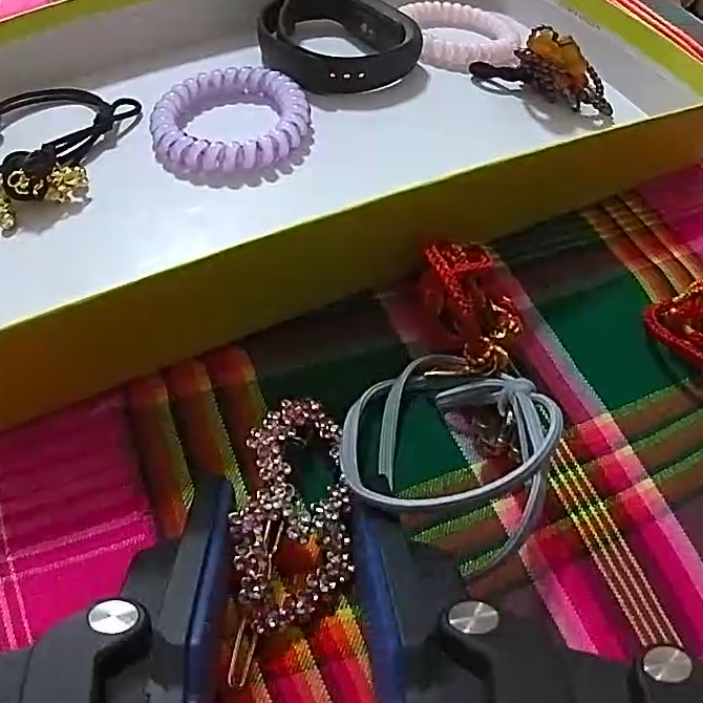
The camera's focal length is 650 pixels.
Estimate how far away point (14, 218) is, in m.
0.175
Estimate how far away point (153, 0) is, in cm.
22.2
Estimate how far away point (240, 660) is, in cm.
10.9
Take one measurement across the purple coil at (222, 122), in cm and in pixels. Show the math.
Real span: about 5.0 cm
Opposite edges: (151, 130), (309, 113)
Span in pixels = sqrt((309 - 151)^2 + (130 - 113)^2) = 159 px
